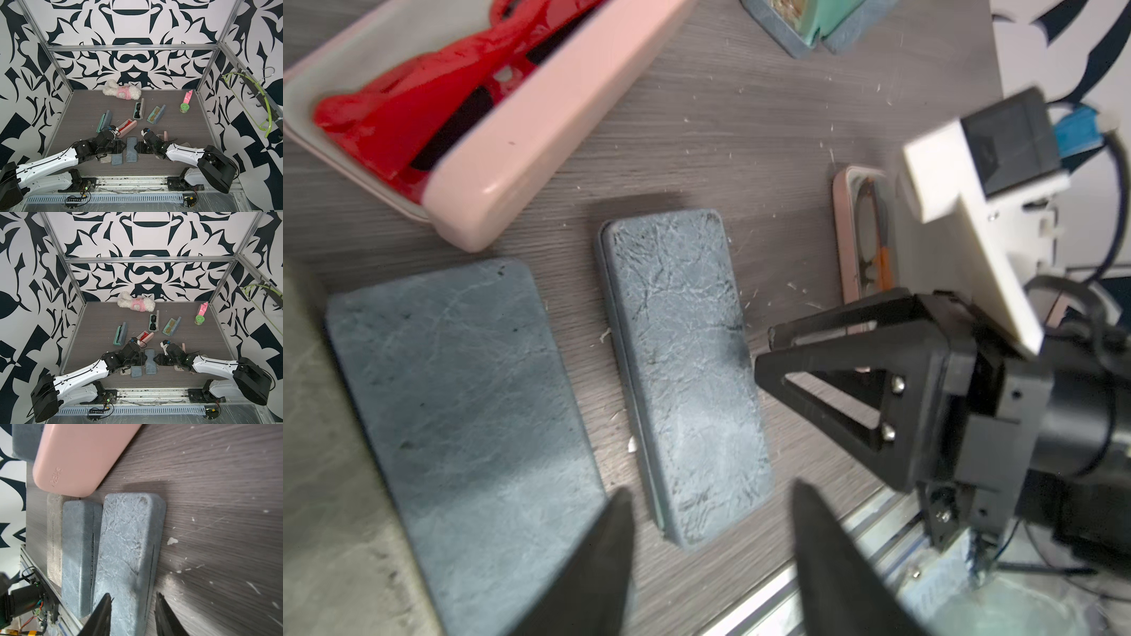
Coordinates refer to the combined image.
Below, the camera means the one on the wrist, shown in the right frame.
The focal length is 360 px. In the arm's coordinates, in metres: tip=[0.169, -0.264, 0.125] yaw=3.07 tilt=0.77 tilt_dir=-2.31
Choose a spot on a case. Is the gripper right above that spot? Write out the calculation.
Case: at (686, 374)
Where the gripper would land: (598, 429)
Gap right in the image ~ 0.034 m
Gap up in the image ~ 0.028 m
Image right, in the arm's axes = (cos(yaw), sin(yaw)) = (cos(3.07), sin(3.07)) = (-0.997, 0.072)
Image up, in the arm's axes = (-sin(yaw), cos(yaw)) = (-0.072, -0.997)
Move = gap right * image right + gap up * image up = 0.034 * (-0.997, 0.072) + 0.028 * (-0.072, -0.997) = (-0.036, -0.025) m
New position = tip + move = (0.169, -0.264) + (-0.036, -0.025) = (0.133, -0.289) m
Length of the move = sqrt((-0.036)**2 + (-0.025)**2) = 0.044 m
Lined up (within 0.02 m)? 0.044 >= 0.02, so no
